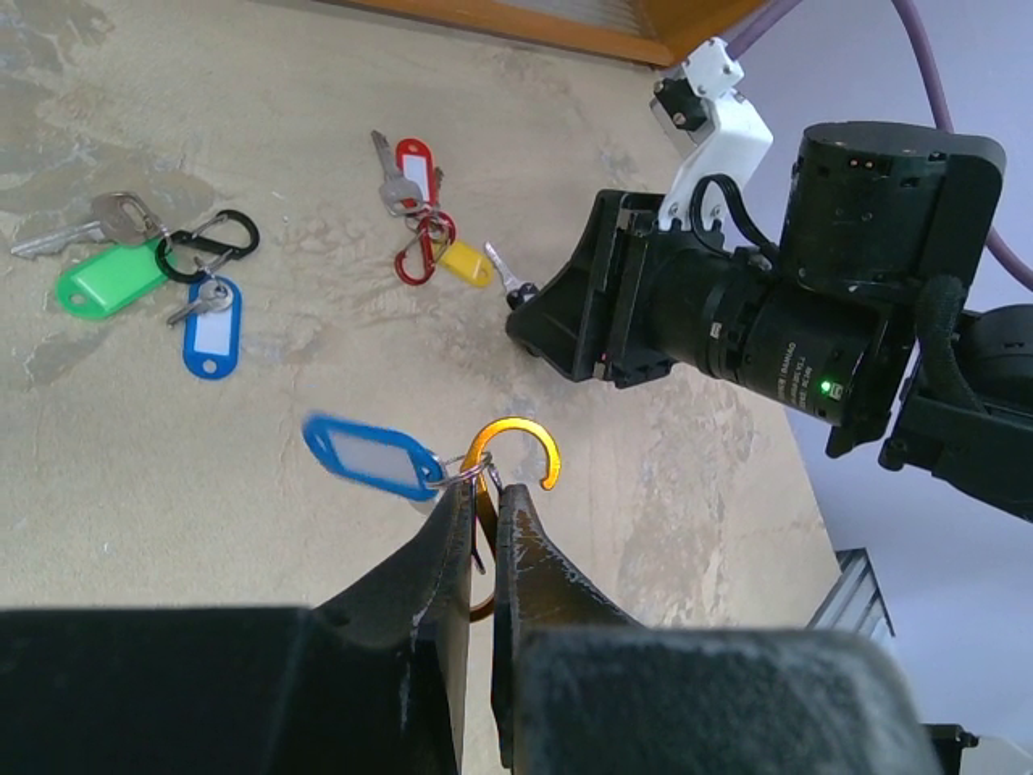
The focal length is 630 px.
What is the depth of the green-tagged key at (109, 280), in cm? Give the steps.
Physical span ≈ 3.9 cm
Endpoints: (65, 306), (154, 256)
Span in pixels = √((154 − 65)² + (306 − 256)²) = 102 px
Depth = focal length × physical span ÷ span in pixels = 630 × 3.9 ÷ 102 = 24.1 cm
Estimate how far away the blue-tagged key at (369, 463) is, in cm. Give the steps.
Physical span ≈ 2.9 cm
Endpoints: (363, 484), (381, 429)
Span in pixels = √((381 − 363)² + (484 − 429)²) = 58 px
Depth = focal length × physical span ÷ span in pixels = 630 × 2.9 ÷ 58 = 31.5 cm
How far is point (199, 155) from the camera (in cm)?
29.3
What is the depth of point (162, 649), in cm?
3.1
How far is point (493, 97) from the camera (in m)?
0.445
